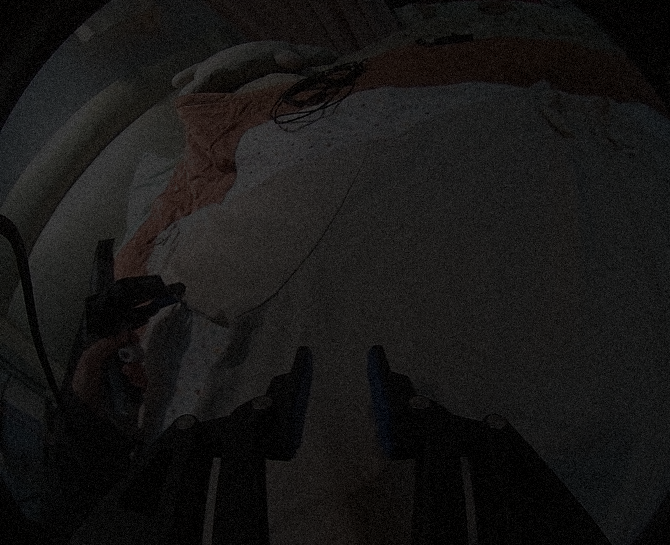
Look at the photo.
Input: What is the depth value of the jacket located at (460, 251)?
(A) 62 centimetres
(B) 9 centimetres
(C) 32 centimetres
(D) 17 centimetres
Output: D
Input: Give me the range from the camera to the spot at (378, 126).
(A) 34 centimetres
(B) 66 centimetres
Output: A
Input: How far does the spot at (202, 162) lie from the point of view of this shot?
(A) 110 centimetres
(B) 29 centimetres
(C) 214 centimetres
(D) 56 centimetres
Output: D
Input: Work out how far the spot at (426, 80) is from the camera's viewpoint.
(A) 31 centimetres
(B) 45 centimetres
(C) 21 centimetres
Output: A
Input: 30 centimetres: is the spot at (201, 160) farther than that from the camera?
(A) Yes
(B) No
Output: A
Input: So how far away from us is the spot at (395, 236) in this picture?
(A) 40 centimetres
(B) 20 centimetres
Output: B
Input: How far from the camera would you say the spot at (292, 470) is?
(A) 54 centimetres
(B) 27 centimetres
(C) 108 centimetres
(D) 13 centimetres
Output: D
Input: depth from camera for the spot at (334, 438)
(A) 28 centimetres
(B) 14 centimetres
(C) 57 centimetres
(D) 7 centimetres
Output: B
